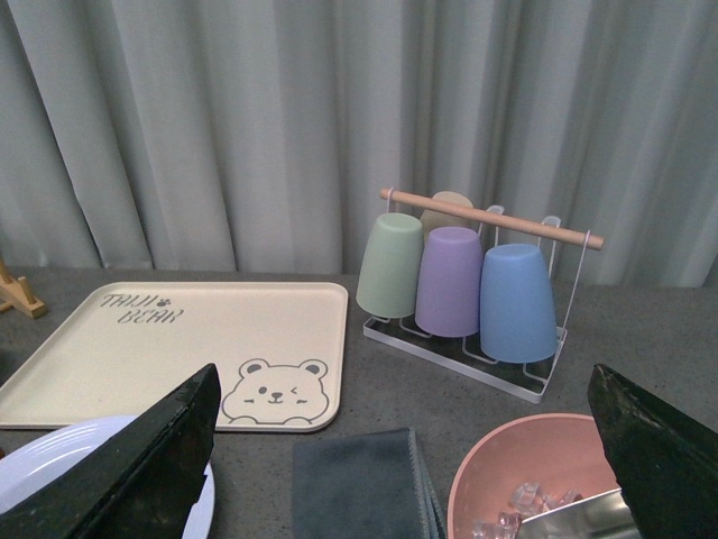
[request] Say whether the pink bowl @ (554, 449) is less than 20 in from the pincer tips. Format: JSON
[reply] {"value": true}
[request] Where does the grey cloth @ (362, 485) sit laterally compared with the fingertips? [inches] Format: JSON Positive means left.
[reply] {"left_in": 0.2}
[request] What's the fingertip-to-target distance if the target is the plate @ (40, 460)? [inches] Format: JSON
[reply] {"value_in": 17.5}
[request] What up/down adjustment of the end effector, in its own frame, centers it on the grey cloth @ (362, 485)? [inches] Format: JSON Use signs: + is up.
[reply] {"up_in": -10.9}
